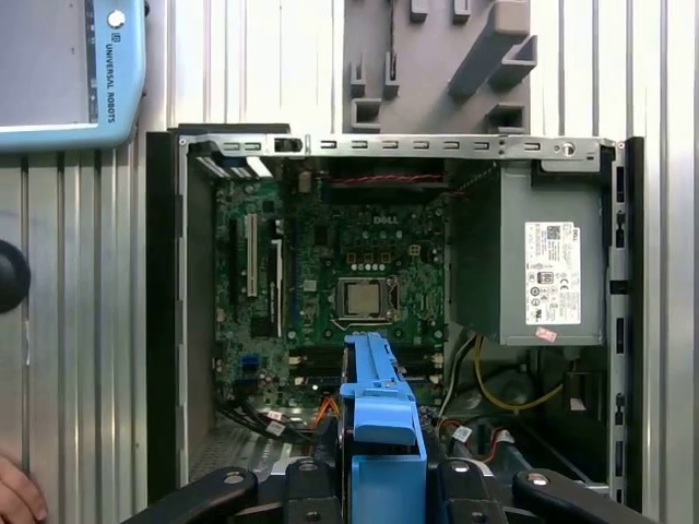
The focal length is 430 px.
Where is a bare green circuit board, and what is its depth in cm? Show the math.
Pixel: (314, 272)
Edges: (217, 289), (443, 289)
Size in the image = 443 − 217 = 226 px
Physical size ≈ 24.0 cm
Depth = focal length × physical size ÷ size in the image = 430 × 24.0 ÷ 226 = 45.7 cm
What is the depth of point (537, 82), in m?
0.48
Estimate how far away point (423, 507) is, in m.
0.12
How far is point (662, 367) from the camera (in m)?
0.49
